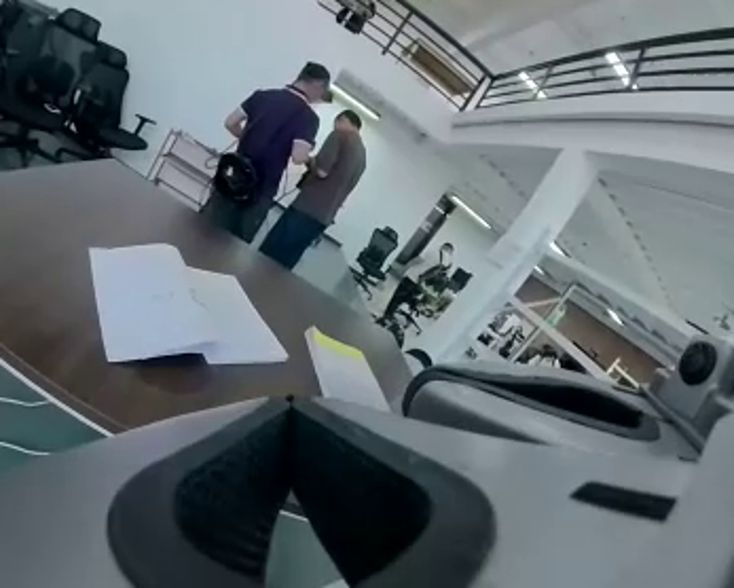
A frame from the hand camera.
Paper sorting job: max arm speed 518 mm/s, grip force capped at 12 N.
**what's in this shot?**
A tilted view over gripper parts of a dark brown table with white papers on it, with two people standing behind it and office chairs in a large white room.

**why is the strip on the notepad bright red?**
It's not red, it's yellow.

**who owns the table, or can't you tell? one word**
Unknown

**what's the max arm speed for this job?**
518 mm/s

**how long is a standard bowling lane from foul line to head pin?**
It's 60 feet, about 18.3 m.

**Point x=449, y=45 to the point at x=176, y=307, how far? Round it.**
5.4 m

